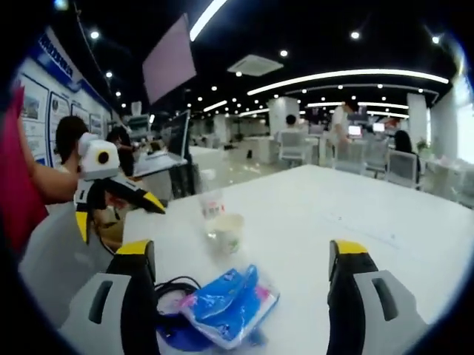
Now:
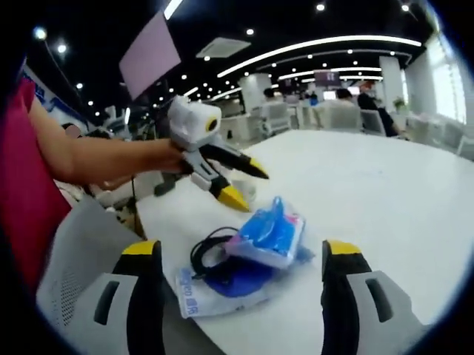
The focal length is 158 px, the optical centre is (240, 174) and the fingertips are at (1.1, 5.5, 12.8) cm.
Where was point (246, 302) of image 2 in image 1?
out of view
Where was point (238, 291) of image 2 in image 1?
[179, 346]
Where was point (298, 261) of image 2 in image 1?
[248, 343]
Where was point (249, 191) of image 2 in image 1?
[230, 242]
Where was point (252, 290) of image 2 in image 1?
[193, 350]
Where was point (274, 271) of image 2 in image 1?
[217, 346]
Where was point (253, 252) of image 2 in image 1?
[196, 324]
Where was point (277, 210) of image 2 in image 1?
[249, 279]
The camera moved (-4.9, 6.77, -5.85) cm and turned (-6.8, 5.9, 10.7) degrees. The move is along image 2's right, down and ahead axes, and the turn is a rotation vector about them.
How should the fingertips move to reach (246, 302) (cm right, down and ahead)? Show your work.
Same point in image 1: out of view, so can't triangulate
Depth ≈ 15.8 cm
Right of the camera ≈ 0.9 cm
Down from the camera ≈ 17.2 cm
Offset = (right, down, depth) - fingertips = (0.9, 17.2, 15.8) - (1.1, 5.5, 12.8) = (-0.2, 11.7, 3.0) cm
If I closed now, would that point be between the fingertips? no
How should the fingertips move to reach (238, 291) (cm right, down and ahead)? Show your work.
Same point in image 1: (179, 346)
Lens distortion: too large to triangulate
Depth ≈ 17.7 cm
Right of the camera ≈ -0.2 cm
Down from the camera ≈ 16.6 cm
Offset = (right, down, depth) - fingertips = (-0.2, 16.6, 17.7) - (1.1, 5.5, 12.8) = (-1.3, 11.1, 4.9) cm
If I closed now, would that point be between the fingertips? no
